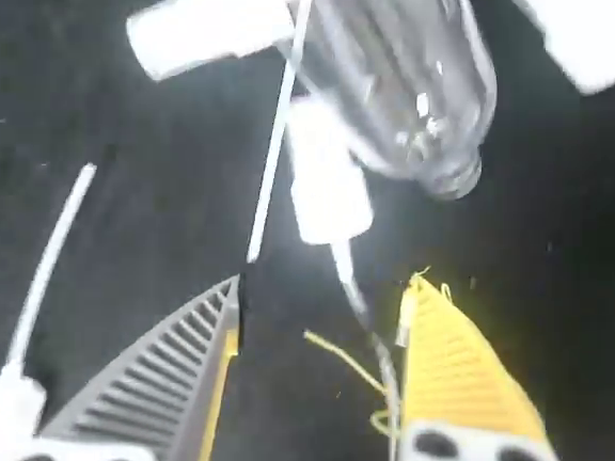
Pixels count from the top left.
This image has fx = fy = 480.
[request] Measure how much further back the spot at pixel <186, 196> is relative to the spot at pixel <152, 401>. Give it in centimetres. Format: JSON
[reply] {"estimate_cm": 8.0}
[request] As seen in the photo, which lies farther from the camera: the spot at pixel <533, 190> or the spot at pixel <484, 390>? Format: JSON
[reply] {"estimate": "spot at pixel <533, 190>"}
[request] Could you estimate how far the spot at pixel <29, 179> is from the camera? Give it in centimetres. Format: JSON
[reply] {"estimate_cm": 16.3}
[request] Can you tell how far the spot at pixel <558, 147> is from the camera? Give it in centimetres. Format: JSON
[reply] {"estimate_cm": 16.5}
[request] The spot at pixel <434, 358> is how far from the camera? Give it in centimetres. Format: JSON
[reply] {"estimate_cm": 10.2}
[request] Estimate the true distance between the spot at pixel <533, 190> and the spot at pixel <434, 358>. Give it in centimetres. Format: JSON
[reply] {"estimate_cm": 9.4}
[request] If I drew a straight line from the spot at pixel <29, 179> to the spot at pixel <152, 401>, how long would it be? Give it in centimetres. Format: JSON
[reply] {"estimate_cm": 11.2}
